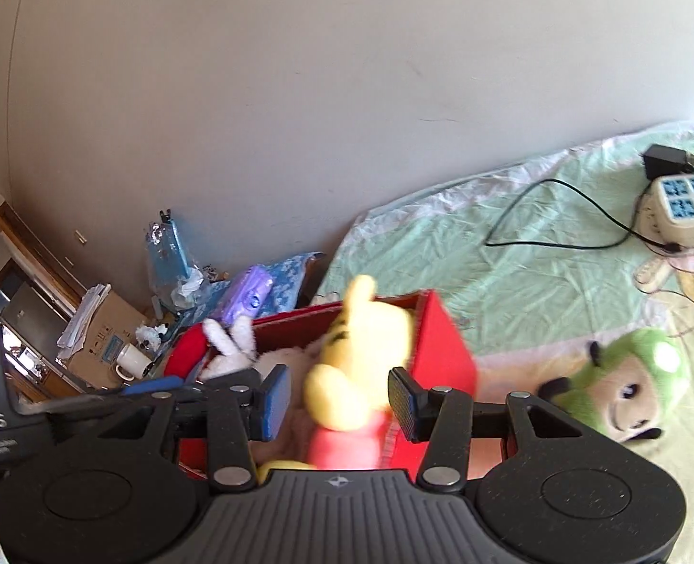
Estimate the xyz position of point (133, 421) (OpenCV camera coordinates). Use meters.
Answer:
(-0.055, 0.036, 0.076)

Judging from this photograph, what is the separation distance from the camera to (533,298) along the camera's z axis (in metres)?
0.348

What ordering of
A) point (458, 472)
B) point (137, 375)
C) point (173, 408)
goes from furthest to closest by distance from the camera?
point (137, 375), point (173, 408), point (458, 472)

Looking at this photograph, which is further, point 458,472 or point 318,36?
point 318,36

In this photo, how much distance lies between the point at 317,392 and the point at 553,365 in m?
0.222

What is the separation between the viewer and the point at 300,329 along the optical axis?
0.361 meters

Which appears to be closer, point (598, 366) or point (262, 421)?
point (262, 421)

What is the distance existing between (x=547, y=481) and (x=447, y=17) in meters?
0.552

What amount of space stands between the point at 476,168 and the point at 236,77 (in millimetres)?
477

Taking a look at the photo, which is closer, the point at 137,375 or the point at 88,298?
the point at 137,375

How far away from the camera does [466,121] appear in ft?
1.683

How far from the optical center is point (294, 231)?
2.800ft

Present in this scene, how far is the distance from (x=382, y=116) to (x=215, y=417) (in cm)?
58.6

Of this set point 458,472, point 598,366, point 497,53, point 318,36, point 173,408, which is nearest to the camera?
point 458,472

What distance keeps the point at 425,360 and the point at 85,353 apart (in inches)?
49.08

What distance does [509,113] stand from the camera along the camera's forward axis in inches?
18.60

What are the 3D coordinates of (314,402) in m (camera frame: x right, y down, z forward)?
(-0.020, 0.074, 0.210)

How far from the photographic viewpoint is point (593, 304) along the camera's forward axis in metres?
0.294

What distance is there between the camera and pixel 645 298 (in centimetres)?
25.5

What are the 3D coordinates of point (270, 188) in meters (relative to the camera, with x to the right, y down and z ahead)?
(-0.172, -0.212, 0.779)

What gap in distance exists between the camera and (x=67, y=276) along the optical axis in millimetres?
1908

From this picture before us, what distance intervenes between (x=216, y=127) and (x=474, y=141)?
532mm

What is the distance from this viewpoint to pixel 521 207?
1.489 feet
